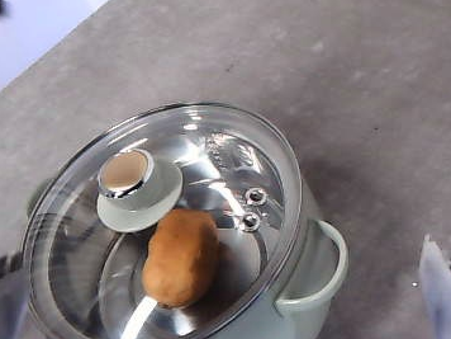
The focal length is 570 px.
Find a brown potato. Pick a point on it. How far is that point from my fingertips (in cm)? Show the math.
Where the fingertips would meet: pixel (228, 267), depth ≈ 13.4 cm
Brown potato: pixel (181, 263), depth ≈ 46.3 cm
Forward = object depth - fingertip depth = 46.3 - 13.4 = 32.9 cm
Right of the fingertips ≈ -3.9 cm
Down from the fingertips ≈ 6.1 cm
Straight-line distance = sqrt(forward^2 + right^2 + down^2) = sqrt(32.9^2 + (-3.9)^2 + 6.1^2) = 33.7 cm
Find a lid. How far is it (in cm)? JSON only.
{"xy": [214, 159], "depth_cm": 52.8}
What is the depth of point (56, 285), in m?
0.476
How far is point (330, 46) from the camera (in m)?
0.734
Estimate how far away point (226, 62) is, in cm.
78.2
